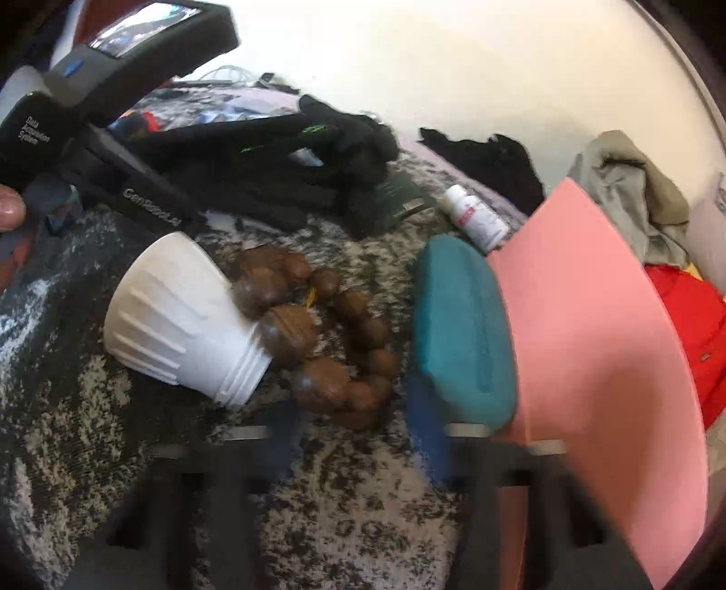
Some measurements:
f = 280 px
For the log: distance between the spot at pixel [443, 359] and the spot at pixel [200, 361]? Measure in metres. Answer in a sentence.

The Euclidean distance from the spot at pixel [443, 359] to the spot at pixel [200, 361] measures 0.117 metres.

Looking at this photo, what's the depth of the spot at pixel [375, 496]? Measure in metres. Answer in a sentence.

The camera sees the spot at pixel [375, 496] at a depth of 0.114 metres.

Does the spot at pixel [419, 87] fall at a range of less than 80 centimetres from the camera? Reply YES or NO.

YES

